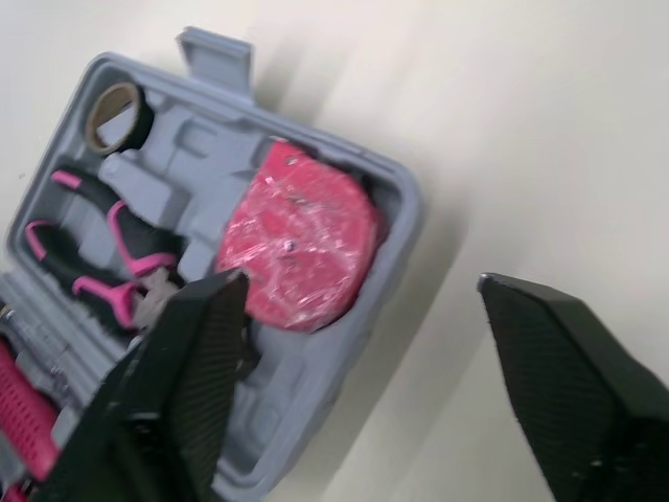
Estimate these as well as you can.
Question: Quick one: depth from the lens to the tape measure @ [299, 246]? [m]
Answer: 0.13

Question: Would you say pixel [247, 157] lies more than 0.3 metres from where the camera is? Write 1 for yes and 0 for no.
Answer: 0

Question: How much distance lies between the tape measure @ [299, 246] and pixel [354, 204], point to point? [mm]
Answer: 23

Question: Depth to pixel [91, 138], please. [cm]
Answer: 21

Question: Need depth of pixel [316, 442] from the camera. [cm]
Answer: 14

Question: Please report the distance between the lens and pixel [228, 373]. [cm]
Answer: 8

